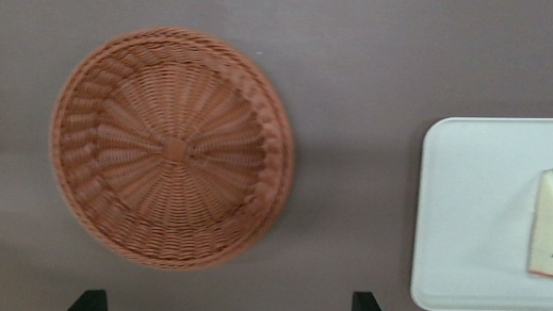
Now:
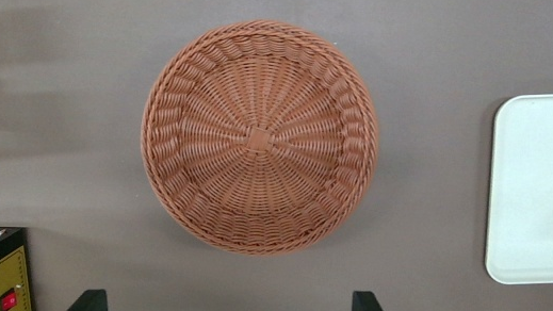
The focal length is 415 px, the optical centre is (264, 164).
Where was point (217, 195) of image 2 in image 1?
[135, 205]
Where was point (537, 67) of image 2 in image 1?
[470, 88]
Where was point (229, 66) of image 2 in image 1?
[147, 72]
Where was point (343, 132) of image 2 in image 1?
[263, 147]
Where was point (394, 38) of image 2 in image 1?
[321, 51]
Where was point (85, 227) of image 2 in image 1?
[3, 230]
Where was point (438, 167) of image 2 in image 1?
[364, 187]
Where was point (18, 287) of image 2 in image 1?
out of view
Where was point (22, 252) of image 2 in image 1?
out of view
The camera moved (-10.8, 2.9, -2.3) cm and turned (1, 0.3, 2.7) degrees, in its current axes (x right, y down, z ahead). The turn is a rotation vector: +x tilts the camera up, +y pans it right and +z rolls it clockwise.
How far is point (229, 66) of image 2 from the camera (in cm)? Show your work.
In image 1: (147, 72)
Lens distortion: small
Without the rotation = (147, 72) rotated by (-1, -0.3, -2.7) degrees = (141, 85)
Shift in x = 141 − 229 = -88 px
Pixels from centre = 141 − 264 = -123 px
Depth = (focal length × move right − pixels from centre × move ahead) / shift = (415 × (-10.8) − (-123) × (-2.3)) / (-88) = (-4482 − 282.9) / (-88) = -4764.9 / (-88) = 54.1 cm
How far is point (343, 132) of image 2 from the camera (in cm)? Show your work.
In image 1: (263, 147)
Lens distortion: small
Without the rotation = (263, 147) rotated by (-1, -0.3, -2.7) degrees = (260, 154)
Shift in x = 260 − 343 = -83 px
Pixels from centre = 260 − 264 = -4 px
Depth = (focal length × move right − pixels from centre × move ahead) / shift = (415 × (-10.8) − (-4) × (-2.3)) / (-83) = (-4482 − 9.2) / (-83) = -4491.2 / (-83) = 54.1 cm
